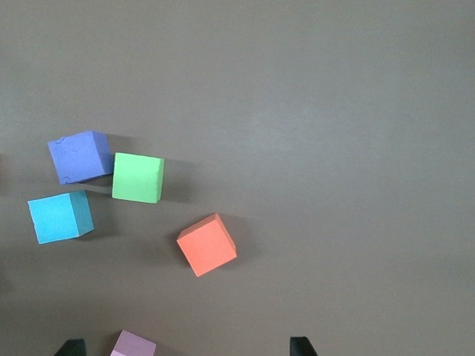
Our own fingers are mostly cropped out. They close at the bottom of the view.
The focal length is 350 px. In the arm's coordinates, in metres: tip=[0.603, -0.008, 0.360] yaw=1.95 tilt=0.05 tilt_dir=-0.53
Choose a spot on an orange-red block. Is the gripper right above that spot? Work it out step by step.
Orange-red block: pixel (206, 244)
Going straight down, the gripper lands at: (210, 227)
Error right in the image ≈ -0.006 m
Error up in the image ≈ -0.023 m
Image right, in the arm's axes = (cos(yaw), sin(yaw)) = (cos(1.95), sin(1.95)) = (-0.370, 0.929)
Image up, in the arm's axes = (-sin(yaw), cos(yaw)) = (-0.929, -0.370)
Move = error right * image right + error up * image up = -0.006 * (-0.370, 0.929) + (-0.023) * (-0.929, -0.370) = (0.024, 0.003) m
Target = tip + move = (0.603, -0.008) + (0.024, 0.003) = (0.627, -0.005) m
Length of the move = sqrt(0.024^2 + 0.003^2) = 0.024 m
Lined up (within 0.02 m)? 0.024 >= 0.02, so no
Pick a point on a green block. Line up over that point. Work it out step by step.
Green block: pixel (139, 174)
Going straight down, the gripper lands at: (210, 227)
Error right in the image ≈ -0.092 m
Error up in the image ≈ 0.072 m
Image right, in the arm's axes = (cos(yaw), sin(yaw)) = (cos(1.95), sin(1.95)) = (-0.370, 0.929)
Image up, in the arm's axes = (-sin(yaw), cos(yaw)) = (-0.929, -0.370)
Move = error right * image right + error up * image up = -0.092 * (-0.370, 0.929) + 0.072 * (-0.929, -0.370) = (-0.033, -0.112) m
Target = tip + move = (0.603, -0.008) + (-0.033, -0.112) = (0.570, -0.120) m
Length of the move = sqrt((-0.033)^2 + (-0.112)^2) = 0.117 m
Lined up before the move (within 0.02 m)? 0.117 >= 0.02, so no
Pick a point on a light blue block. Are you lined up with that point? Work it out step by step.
Light blue block: pixel (61, 217)
Going straight down, the gripper lands at: (210, 227)
Error right in the image ≈ -0.202 m
Error up in the image ≈ 0.016 m
Image right, in the arm's axes = (cos(yaw), sin(yaw)) = (cos(1.95), sin(1.95)) = (-0.370, 0.929)
Image up, in the arm's axes = (-sin(yaw), cos(yaw)) = (-0.929, -0.370)
Move = error right * image right + error up * image up = -0.202 * (-0.370, 0.929) + 0.016 * (-0.929, -0.370) = (0.060, -0.194) m
Target = tip + move = (0.603, -0.008) + (0.060, -0.194) = (0.663, -0.202) m
Length of the move = sqrt(0.060^2 + (-0.194)^2) = 0.203 m
Lined up (within 0.02 m)? 0.203 >= 0.02, so no
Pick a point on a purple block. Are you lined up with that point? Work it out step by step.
Purple block: pixel (82, 157)
Going straight down, the gripper lands at: (210, 227)
Error right in the image ≈ -0.166 m
Error up in the image ≈ 0.095 m
Image right, in the arm's axes = (cos(yaw), sin(yaw)) = (cos(1.95), sin(1.95)) = (-0.370, 0.929)
Image up, in the arm's axes = (-sin(yaw), cos(yaw)) = (-0.929, -0.370)
Move = error right * image right + error up * image up = -0.166 * (-0.370, 0.929) + 0.095 * (-0.929, -0.370) = (-0.027, -0.189) m
Target = tip + move = (0.603, -0.008) + (-0.027, -0.189) = (0.576, -0.197) m
Length of the move = sqrt((-0.027)^2 + (-0.189)^2) = 0.191 m
Lined up (within 0.02 m)? 0.191 >= 0.02, so no
